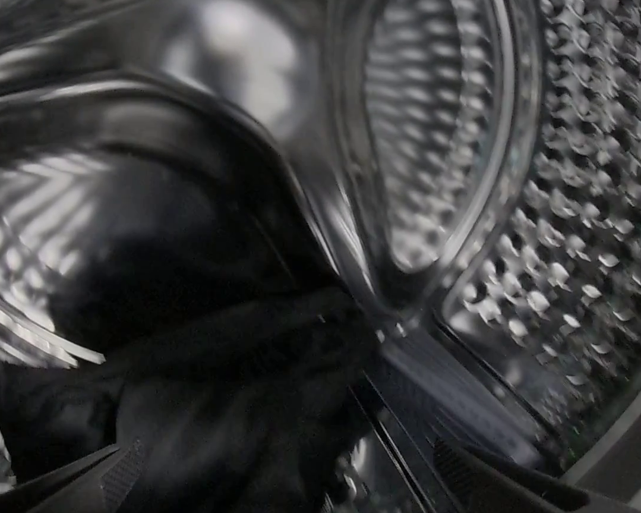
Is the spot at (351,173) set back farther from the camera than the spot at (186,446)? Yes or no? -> Yes.
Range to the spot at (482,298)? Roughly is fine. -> About 26 centimeters.
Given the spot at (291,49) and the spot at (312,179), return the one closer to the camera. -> The spot at (291,49).
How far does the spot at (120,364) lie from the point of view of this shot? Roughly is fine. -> About 14 centimeters.
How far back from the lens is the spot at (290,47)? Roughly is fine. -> About 15 centimeters.
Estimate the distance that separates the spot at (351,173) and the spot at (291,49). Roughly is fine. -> About 8 centimeters.
